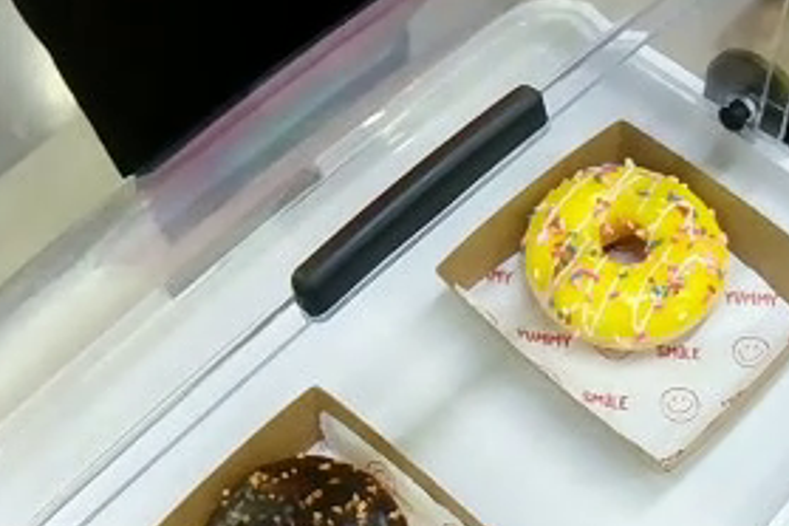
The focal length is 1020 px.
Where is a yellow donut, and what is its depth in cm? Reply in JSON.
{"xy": [623, 306], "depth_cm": 45.0}
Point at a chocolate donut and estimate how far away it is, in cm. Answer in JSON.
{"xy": [315, 499], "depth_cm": 40.9}
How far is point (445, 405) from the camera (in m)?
0.46
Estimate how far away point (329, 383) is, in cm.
46.8
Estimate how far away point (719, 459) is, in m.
0.45
